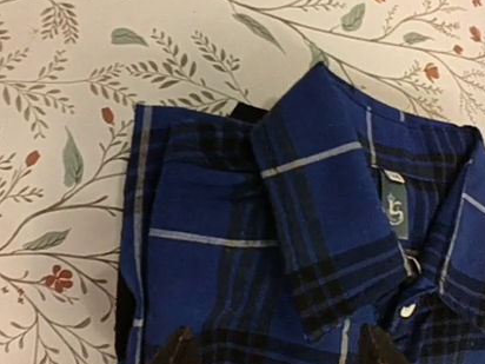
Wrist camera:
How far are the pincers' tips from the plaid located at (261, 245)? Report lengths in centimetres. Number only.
8
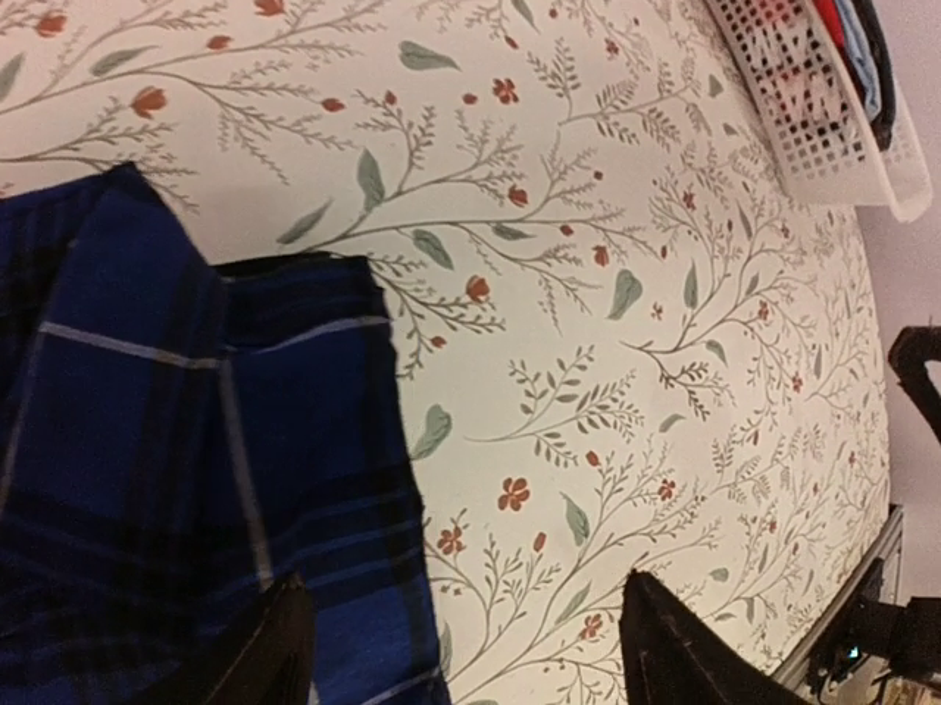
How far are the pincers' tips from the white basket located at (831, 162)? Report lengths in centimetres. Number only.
40
